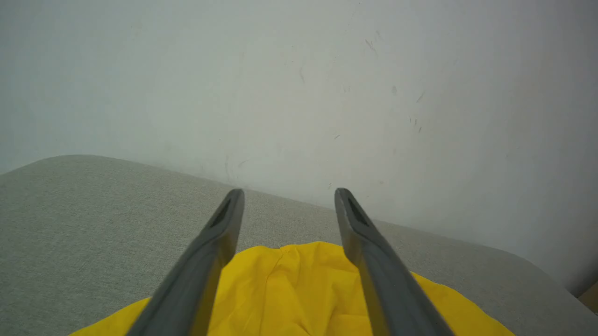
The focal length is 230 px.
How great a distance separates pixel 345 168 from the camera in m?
0.57

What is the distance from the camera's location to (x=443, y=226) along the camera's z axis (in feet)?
2.11

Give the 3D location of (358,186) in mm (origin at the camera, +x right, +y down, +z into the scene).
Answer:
(155, 64, 589)

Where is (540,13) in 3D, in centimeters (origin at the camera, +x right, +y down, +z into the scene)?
(49.3, -30.3, 43.1)

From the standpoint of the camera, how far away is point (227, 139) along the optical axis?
537 millimetres

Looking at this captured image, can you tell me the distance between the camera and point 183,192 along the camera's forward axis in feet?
1.22

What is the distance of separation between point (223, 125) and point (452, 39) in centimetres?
51.3

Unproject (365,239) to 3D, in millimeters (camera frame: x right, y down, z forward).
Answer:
(23, 26, 78)

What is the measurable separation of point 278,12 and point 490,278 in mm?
614

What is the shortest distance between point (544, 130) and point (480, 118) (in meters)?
0.18

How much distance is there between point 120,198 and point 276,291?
25.3cm

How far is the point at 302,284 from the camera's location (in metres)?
0.24

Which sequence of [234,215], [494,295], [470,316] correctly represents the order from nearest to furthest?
[234,215] < [470,316] < [494,295]

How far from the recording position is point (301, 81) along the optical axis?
0.49 m

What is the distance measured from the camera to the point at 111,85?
483mm

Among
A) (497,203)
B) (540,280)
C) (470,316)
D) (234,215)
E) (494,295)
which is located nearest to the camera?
(234,215)

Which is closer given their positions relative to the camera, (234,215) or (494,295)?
(234,215)

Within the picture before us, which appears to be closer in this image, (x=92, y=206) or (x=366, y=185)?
(x=92, y=206)

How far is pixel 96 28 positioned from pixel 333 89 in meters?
0.49

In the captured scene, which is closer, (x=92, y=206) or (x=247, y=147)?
(x=92, y=206)

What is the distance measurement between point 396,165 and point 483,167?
0.739 ft

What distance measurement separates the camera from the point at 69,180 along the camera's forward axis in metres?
0.32

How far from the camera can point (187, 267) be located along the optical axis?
65 mm
